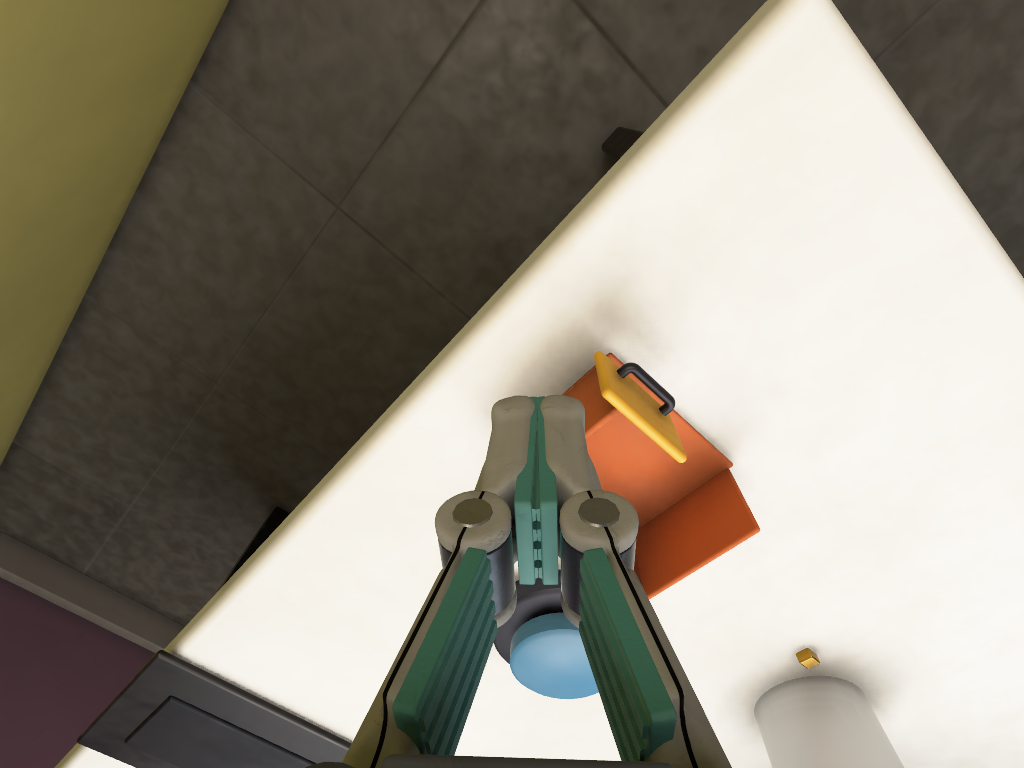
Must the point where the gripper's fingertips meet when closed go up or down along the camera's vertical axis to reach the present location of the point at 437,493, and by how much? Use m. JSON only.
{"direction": "down", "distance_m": 0.066}

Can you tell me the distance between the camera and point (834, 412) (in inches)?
13.67

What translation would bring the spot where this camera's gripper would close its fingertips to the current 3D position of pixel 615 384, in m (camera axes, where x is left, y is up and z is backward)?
(-0.048, 0.020, -0.137)

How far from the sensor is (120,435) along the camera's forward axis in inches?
52.29

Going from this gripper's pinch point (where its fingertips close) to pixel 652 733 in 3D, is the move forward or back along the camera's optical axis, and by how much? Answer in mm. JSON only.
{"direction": "back", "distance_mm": 68}

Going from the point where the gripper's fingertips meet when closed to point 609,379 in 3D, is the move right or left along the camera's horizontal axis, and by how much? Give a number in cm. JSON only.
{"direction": "right", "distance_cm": 4.4}

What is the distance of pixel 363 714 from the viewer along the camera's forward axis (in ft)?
1.81

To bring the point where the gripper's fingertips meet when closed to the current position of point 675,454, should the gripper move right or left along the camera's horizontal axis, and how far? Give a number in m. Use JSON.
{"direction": "right", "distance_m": 0.080}

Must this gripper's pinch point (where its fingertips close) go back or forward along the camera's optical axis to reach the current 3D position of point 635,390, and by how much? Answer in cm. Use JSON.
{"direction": "forward", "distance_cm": 15.8}

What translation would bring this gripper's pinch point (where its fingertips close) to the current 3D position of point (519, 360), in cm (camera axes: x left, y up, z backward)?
(0.2, 3.6, -20.7)

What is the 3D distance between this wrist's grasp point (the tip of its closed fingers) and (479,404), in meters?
0.23

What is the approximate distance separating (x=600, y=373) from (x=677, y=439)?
0.06 meters

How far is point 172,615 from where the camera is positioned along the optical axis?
5.474ft

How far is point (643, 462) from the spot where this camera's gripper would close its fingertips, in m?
0.26

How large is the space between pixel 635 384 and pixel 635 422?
1.71 inches

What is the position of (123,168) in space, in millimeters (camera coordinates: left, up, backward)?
(713, 396, -938)

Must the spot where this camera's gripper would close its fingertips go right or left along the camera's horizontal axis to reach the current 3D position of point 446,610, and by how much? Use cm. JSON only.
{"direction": "left", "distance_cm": 1.7}

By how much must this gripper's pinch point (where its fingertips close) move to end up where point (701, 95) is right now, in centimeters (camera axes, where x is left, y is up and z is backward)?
(-9.2, 17.1, -13.3)

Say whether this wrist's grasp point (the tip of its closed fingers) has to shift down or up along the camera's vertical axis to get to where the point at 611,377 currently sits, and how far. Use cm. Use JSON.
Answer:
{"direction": "up", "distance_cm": 2.4}

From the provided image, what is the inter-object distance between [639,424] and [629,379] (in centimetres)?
4.2
